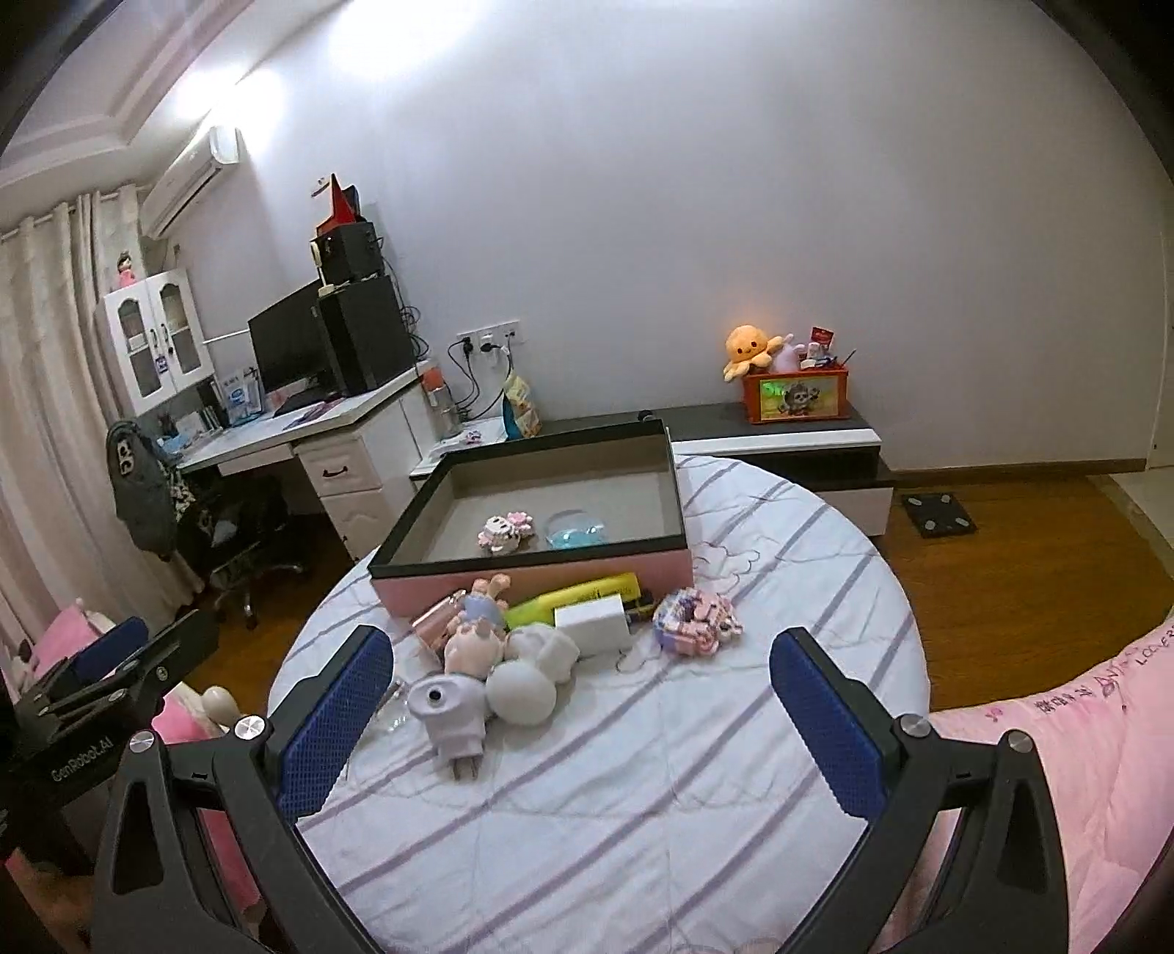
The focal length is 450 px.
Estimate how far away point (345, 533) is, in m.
1.418
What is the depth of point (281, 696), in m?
0.318
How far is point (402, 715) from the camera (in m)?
0.291
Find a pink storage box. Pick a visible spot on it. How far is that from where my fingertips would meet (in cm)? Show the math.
Where the fingertips would meet: pixel (582, 628), depth ≈ 12.9 cm
Pink storage box: pixel (617, 472), depth ≈ 53.7 cm
Forward = object depth - fingertip depth = 53.7 - 12.9 = 40.8 cm
Right of the fingertips ≈ 4.5 cm
Down from the fingertips ≈ -7.3 cm
Total distance = √(forward² + right² + down²) = √(40.8² + 4.5² + (-7.3)²) = 41.7 cm
